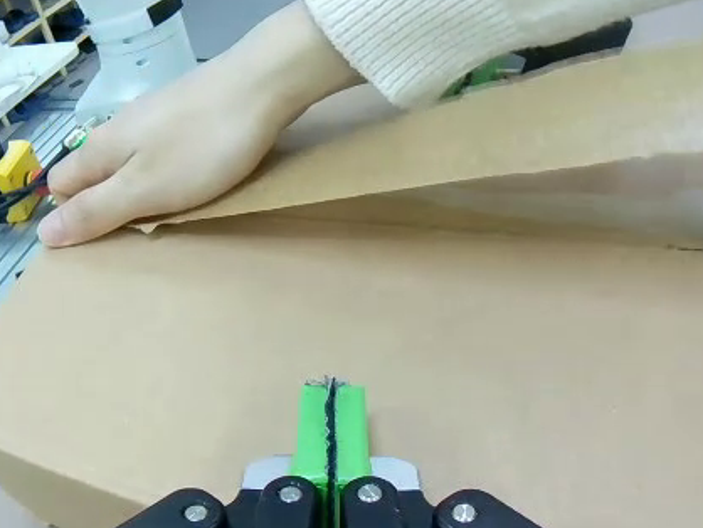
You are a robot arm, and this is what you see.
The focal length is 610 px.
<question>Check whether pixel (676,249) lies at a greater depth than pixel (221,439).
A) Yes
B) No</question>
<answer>A) Yes</answer>
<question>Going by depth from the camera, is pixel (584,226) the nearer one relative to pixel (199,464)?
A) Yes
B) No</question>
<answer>B) No</answer>
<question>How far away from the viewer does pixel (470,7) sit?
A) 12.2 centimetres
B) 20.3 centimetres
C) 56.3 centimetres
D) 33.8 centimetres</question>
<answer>B) 20.3 centimetres</answer>
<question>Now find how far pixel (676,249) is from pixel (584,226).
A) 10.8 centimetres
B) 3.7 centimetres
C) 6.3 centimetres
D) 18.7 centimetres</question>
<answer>B) 3.7 centimetres</answer>
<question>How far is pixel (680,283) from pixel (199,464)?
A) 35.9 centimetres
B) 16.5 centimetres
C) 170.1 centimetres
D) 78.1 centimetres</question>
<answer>B) 16.5 centimetres</answer>
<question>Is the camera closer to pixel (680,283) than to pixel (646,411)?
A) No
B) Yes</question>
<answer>A) No</answer>
